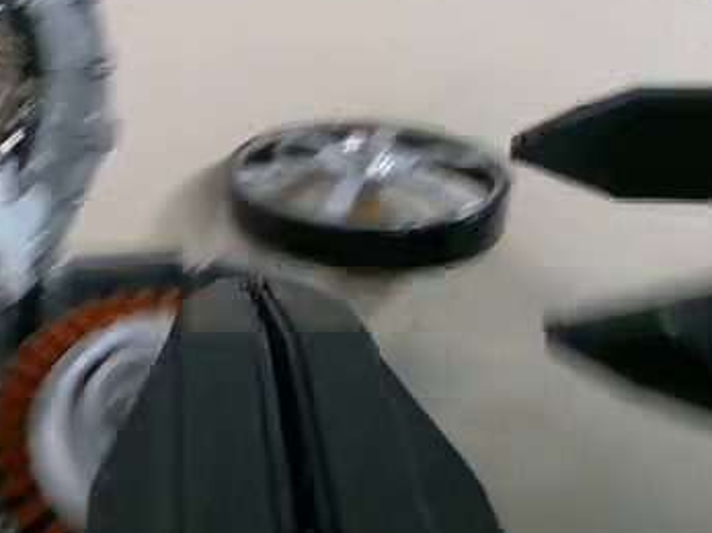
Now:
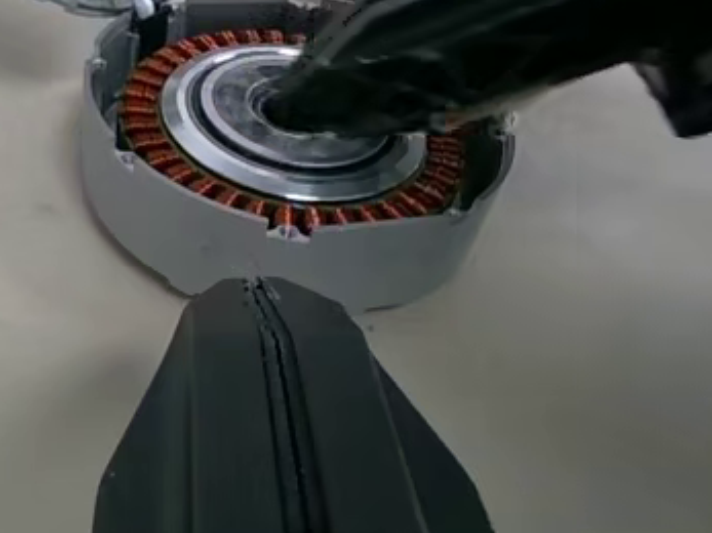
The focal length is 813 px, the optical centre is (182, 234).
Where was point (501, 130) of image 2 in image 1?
hidden
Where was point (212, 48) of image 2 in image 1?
[92, 332]
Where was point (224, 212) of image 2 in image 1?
out of view
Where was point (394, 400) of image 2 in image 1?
on the gripper
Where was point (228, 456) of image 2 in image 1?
on the gripper
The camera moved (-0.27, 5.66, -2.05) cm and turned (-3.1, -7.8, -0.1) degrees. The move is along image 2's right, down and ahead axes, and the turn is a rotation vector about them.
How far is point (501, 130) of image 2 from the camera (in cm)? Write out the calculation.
In image 1: hidden, so can't triangulate
Depth by eye ≈ 17.5 cm
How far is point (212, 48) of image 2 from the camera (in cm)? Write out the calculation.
In image 1: (92, 332)
Lens distortion: small
With the camera's turn undone = (92, 332) rotated by (3.1, 7.8, 0.1) degrees = (203, 287)
Disparity in y = 287 - 48 = 239 px
Pixels from centre = 287 - 234 = 53 px
Depth = (focal length * move down - pixels from centre * move ahead) / disparity = (813 * 5.66 - 53 * (-2.05)) / 239 = (4601.58 - (-108.65)) / 239 = 4710.23 / 239 = 19.7 cm
